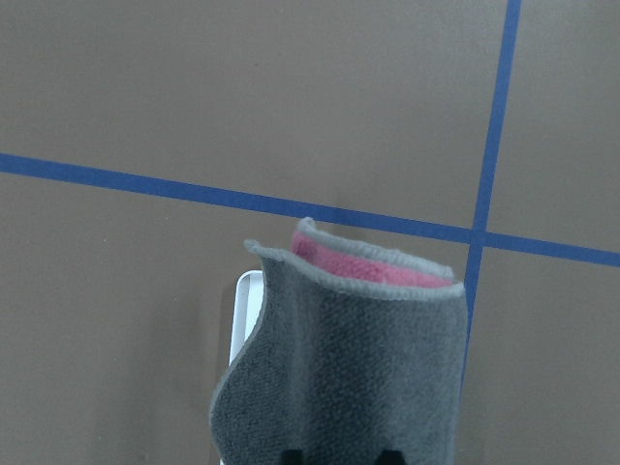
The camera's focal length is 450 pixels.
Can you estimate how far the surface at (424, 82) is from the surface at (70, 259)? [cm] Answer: Close to 24.2 centimeters.
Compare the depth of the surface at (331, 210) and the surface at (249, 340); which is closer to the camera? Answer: Looks like the surface at (249, 340).
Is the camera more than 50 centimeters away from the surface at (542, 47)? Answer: no
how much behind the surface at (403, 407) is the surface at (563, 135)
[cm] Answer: The gap is 17.0 centimeters.
